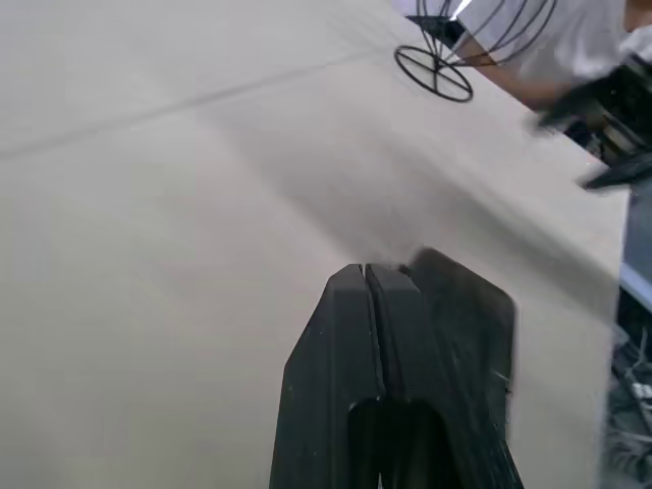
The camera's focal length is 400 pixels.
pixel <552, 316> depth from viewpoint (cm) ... 32.5
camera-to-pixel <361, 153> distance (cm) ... 35.7
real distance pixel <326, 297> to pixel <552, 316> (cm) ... 31.4
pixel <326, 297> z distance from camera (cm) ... 7.6
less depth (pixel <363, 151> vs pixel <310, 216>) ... pixel <310, 216>
